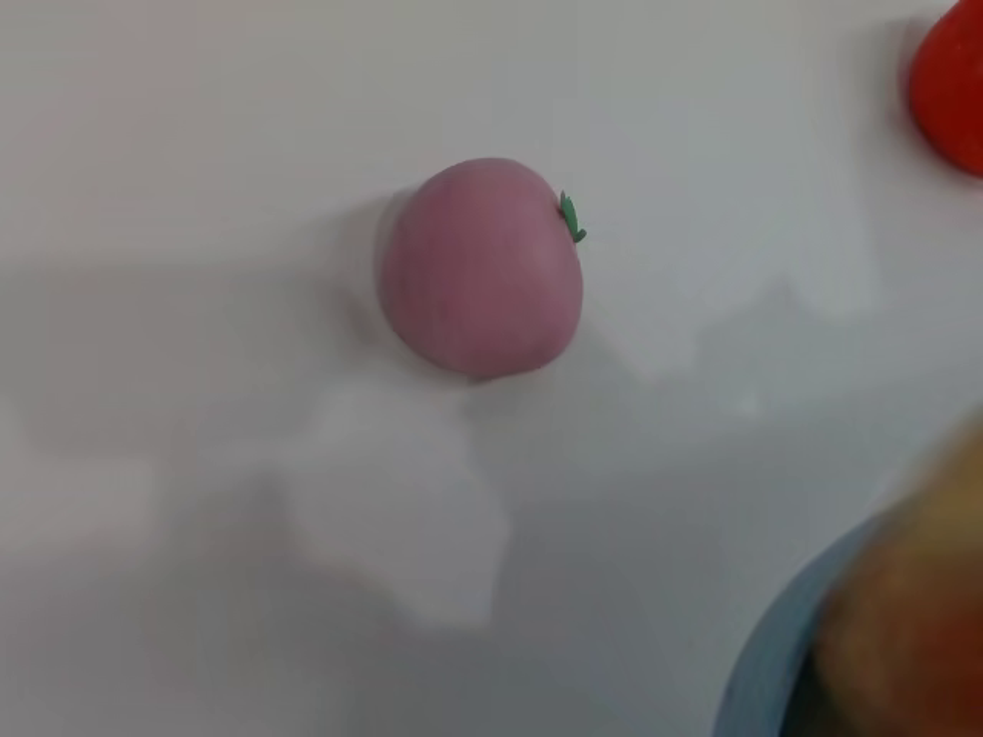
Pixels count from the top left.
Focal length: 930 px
- How far off is the round fruit from whoever took this picture?
- 246 mm
- Teleop here, how wide is the round fruit so I can set the jaws?
- 59 mm
